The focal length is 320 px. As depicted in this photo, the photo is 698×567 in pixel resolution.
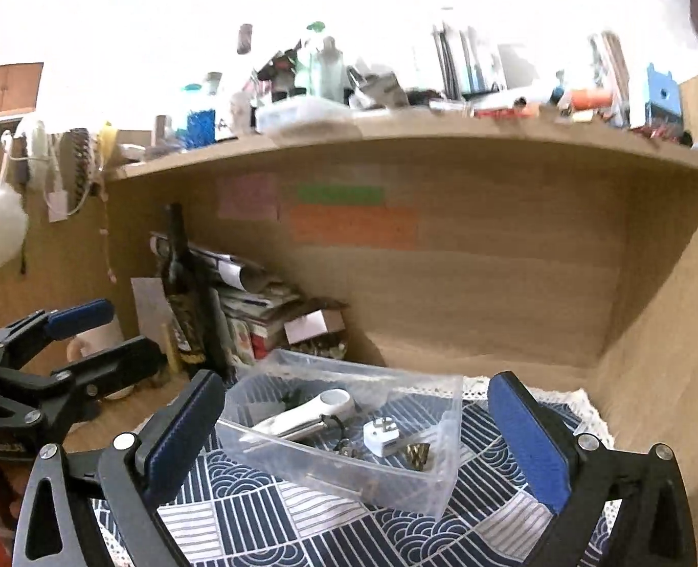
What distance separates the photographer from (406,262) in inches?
18.22

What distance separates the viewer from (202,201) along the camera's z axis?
587 millimetres

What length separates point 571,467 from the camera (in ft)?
0.174

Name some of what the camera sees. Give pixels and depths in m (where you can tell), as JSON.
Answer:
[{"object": "cluttered shelf", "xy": [414, 143]}, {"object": "blue-and-white patterned cloth", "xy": [312, 552], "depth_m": 0.205}, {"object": "white plug adapter", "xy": [382, 437], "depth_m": 0.319}, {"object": "dark wine bottle", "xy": [184, 296], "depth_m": 0.409}, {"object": "clear plastic box", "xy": [434, 491]}]

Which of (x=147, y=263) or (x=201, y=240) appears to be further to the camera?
(x=201, y=240)

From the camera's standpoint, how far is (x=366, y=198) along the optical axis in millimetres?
457

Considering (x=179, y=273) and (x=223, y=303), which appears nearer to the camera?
(x=179, y=273)

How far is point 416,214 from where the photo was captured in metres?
0.435

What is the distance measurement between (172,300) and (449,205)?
1.371 ft

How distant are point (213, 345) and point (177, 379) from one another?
0.111 metres

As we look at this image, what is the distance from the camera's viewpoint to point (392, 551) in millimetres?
204

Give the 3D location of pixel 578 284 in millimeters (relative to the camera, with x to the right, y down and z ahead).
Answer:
(327, 0, 363)

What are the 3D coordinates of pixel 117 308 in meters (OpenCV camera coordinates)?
(-0.404, 0.041, 0.441)

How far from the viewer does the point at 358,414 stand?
39.9cm

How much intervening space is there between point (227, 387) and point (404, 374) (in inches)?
10.89

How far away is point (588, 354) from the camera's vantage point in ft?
1.236

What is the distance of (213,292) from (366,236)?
249 millimetres

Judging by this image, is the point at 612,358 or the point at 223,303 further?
the point at 223,303
